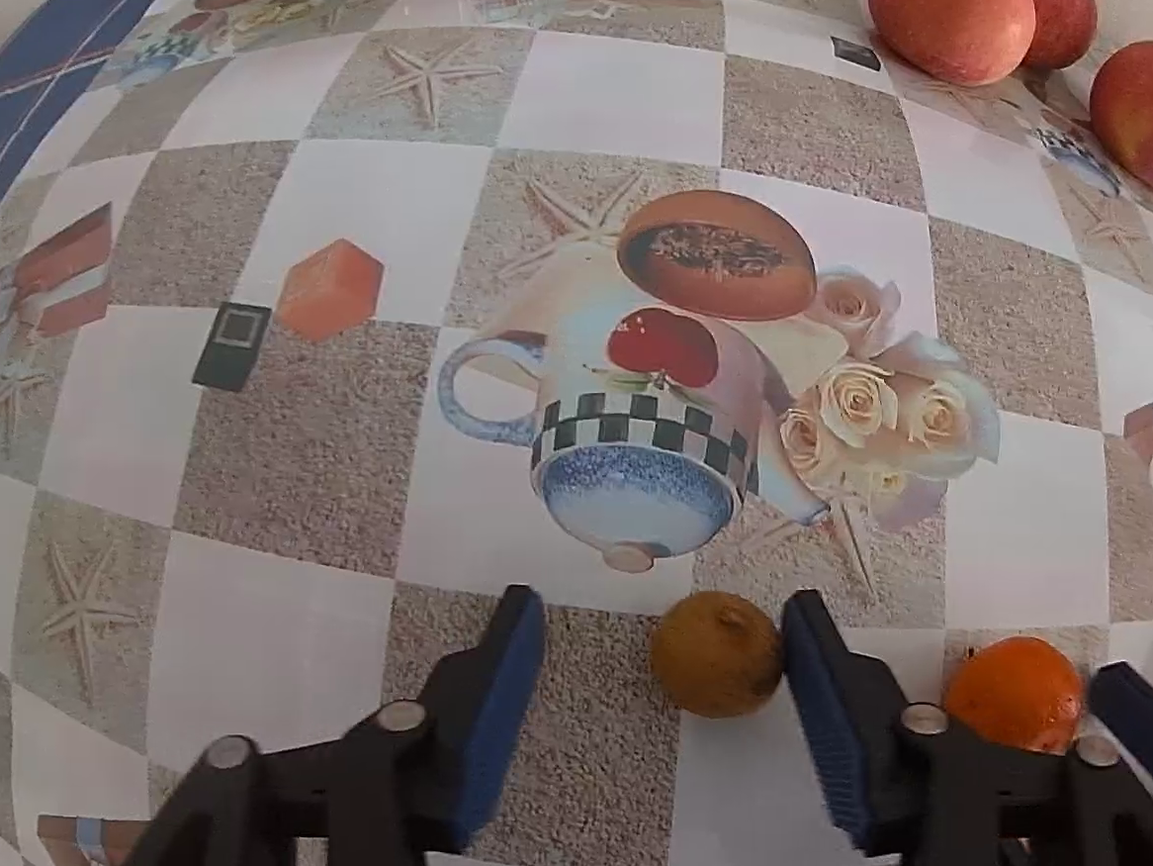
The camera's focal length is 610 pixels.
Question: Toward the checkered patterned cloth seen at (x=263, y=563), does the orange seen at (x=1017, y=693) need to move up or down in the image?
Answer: up

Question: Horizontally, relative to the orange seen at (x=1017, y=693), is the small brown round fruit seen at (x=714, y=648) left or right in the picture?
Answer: left

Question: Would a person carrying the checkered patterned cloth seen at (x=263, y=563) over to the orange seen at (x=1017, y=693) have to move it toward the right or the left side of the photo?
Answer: right

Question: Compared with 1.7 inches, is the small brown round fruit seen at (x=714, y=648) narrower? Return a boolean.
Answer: true

